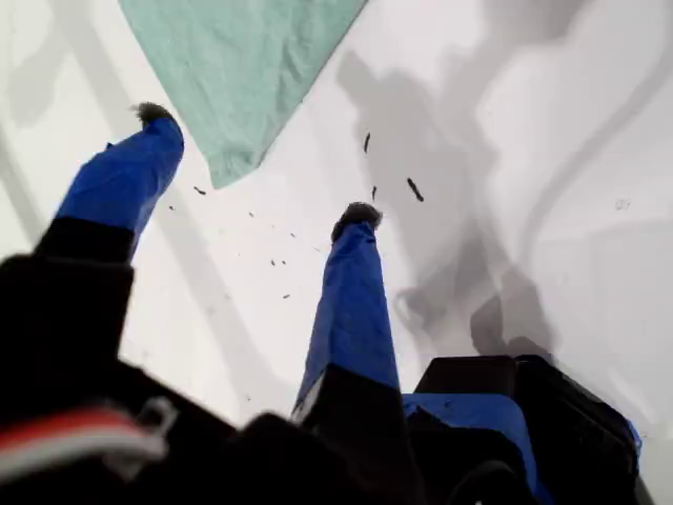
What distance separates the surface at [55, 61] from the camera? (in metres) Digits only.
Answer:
0.381
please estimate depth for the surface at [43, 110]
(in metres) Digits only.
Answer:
0.396
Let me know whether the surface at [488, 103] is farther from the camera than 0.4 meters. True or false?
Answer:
false
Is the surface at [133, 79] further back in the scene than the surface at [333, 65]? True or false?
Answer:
true
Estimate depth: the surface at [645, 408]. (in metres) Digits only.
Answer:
0.276
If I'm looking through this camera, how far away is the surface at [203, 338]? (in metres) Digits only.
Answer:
0.388
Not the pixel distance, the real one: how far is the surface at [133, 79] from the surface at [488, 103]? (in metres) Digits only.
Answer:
0.239
